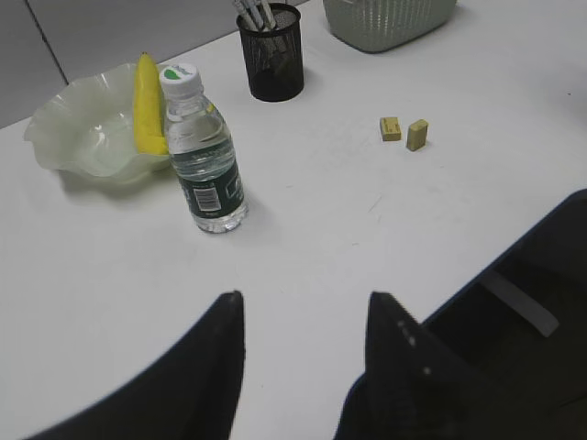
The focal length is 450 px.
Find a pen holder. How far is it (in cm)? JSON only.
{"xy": [271, 52], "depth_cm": 56.9}
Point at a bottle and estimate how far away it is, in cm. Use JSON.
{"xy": [196, 130], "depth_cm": 38.0}
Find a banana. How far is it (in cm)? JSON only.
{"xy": [148, 121], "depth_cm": 54.7}
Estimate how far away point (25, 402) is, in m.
0.362
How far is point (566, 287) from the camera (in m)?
1.166
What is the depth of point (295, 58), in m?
0.593
